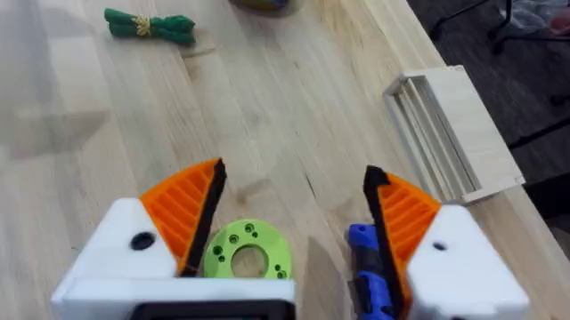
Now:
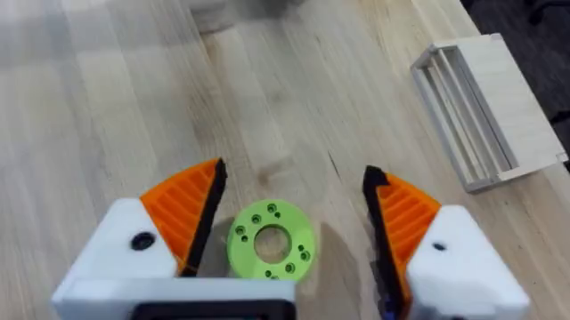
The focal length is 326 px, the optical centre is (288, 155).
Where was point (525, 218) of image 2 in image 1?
[489, 237]
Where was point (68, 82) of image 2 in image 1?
[45, 100]
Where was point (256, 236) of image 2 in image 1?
[234, 255]
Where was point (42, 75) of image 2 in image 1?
[18, 92]
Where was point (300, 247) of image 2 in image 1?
[277, 267]
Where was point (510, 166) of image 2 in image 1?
[474, 188]
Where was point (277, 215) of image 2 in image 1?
[254, 235]
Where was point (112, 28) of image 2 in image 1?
[94, 48]
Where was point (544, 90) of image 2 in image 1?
[507, 116]
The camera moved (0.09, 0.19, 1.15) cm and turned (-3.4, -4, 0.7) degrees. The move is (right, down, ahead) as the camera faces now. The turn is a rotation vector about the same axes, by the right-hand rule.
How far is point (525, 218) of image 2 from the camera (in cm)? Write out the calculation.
Same point in image 1: (489, 237)
Lens distortion: small
With the camera's turn undone = (489, 237) rotated by (3.4, 4, -0.7) degrees = (520, 217)
Parallax in x = 520 - 525 = -5 px, too small to triangulate
Depth ~ 41.0 cm
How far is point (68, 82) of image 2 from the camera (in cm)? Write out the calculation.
Same point in image 1: (45, 100)
Lens distortion: small
With the camera's turn undone = (45, 100) rotated by (3.4, 4, -0.7) degrees = (76, 86)
Parallax in x = 76 - 68 = 8 px, too small to triangulate
Depth ~ 35.2 cm
